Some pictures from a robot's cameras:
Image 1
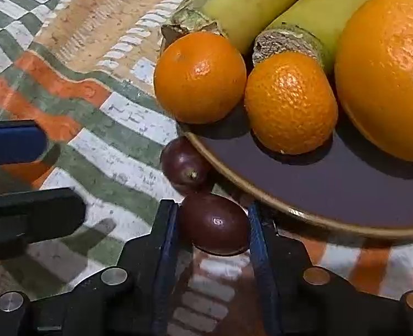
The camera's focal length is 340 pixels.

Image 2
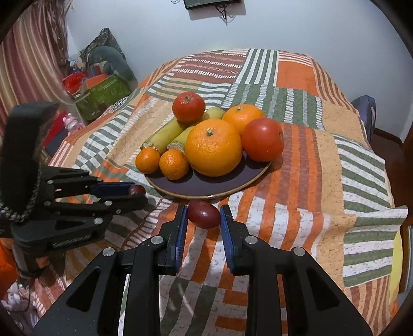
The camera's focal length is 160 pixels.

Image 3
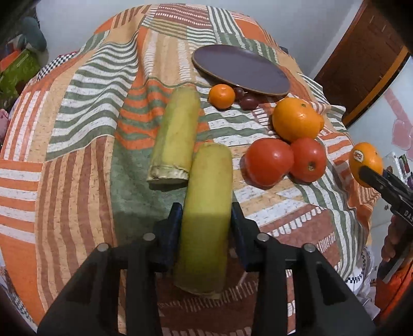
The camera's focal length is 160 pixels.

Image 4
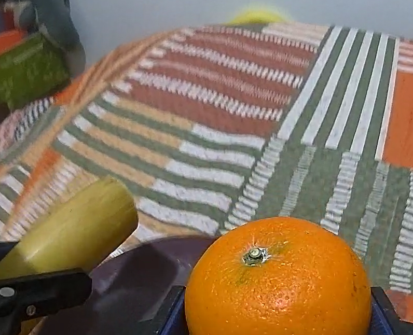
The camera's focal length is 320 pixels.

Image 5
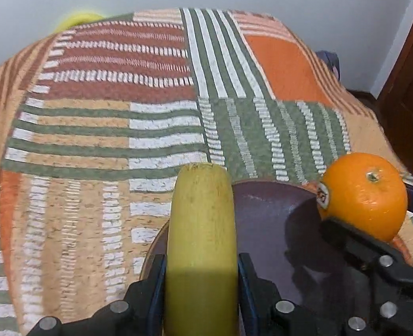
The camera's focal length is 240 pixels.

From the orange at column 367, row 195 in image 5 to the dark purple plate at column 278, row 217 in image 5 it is 9 centimeters.
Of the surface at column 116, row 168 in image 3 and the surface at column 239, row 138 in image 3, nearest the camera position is the surface at column 116, row 168 in image 3.
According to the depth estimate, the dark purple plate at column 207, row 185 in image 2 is 18 centimeters from the camera.
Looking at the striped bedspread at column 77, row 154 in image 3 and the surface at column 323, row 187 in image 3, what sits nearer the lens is the striped bedspread at column 77, row 154 in image 3.
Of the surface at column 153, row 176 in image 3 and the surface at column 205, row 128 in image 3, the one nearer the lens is the surface at column 153, row 176 in image 3.
